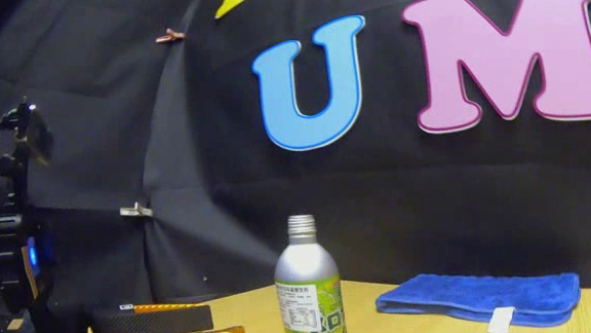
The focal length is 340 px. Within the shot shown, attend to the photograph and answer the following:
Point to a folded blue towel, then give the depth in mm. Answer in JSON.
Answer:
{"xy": [481, 296], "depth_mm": 424}

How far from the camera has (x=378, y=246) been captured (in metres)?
0.67

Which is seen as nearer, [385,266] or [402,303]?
[402,303]

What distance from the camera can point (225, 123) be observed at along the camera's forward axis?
0.98 metres

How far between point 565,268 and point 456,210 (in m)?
0.24

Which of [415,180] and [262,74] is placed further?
[262,74]

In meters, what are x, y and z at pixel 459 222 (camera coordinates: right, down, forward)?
(0.298, 0.115, 0.539)

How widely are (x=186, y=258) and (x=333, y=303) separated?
2.842ft

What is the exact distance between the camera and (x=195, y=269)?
101.1 cm

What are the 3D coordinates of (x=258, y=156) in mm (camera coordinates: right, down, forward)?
(-103, -31, 887)

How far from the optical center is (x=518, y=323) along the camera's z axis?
32.1 centimetres

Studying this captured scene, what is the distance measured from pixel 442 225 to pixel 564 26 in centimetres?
48.2

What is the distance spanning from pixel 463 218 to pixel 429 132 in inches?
7.64

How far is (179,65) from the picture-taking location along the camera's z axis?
1163 millimetres

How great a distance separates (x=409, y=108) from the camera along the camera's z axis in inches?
23.03

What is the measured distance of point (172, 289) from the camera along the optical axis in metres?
1.00

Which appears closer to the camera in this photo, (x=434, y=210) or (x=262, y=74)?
(x=434, y=210)

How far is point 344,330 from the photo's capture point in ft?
0.92

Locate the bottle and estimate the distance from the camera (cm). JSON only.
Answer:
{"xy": [309, 298], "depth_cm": 27.1}
